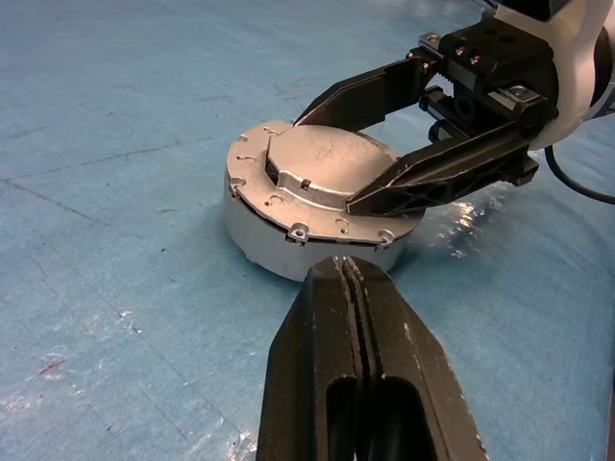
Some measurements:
How far from the camera would you say the spot at 257,225 is?
Approx. 160 mm.
whats closer to the camera the spot at 448,104 or the spot at 228,309
The spot at 228,309.
Tell me the distance from the camera to the spot at 375,256.
Approx. 159 mm.
how far between the spot at 507,172 and the spot at 448,104
Approx. 52 mm.
What is the Euclidean distance between the spot at 147,115 and the spot at 375,256?
Approx. 201 mm.
What depth would a depth sensor at the camera report for the spot at 507,172?
Approx. 160 mm.
